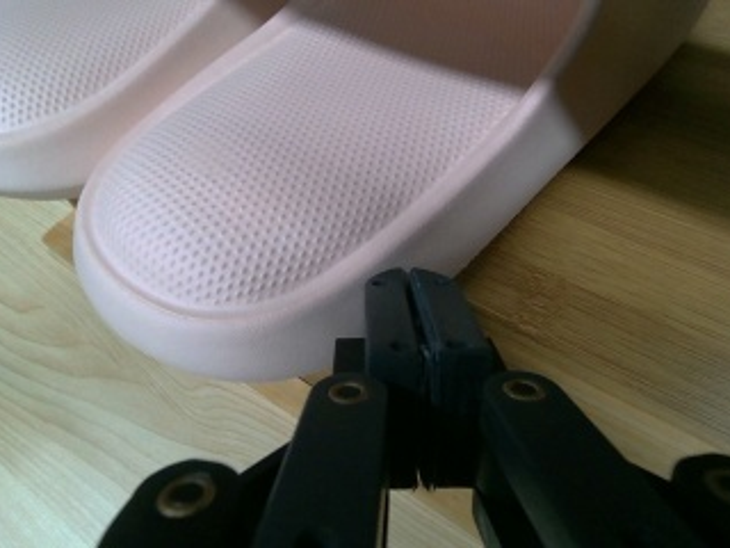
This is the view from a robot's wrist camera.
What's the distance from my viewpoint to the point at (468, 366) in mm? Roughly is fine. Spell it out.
seventy-seven millimetres
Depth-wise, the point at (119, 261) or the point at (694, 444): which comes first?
the point at (694, 444)
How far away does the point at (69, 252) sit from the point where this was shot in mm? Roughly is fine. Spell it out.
three hundred seventy-five millimetres
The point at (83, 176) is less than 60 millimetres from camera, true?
nope
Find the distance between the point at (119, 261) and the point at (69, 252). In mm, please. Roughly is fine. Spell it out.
two hundred ninety-seven millimetres
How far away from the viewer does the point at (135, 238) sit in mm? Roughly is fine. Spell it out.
one hundred twenty-seven millimetres
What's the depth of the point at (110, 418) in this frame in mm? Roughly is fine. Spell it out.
three hundred sixteen millimetres
